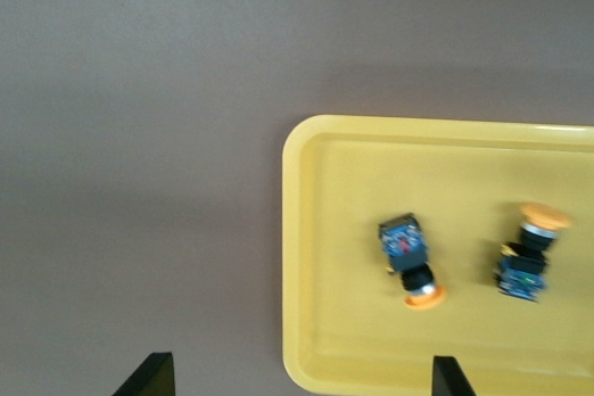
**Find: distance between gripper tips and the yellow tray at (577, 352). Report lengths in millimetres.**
358 millimeters

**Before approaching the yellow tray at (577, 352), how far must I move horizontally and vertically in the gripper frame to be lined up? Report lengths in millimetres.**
right by 243 millimeters, down by 109 millimeters

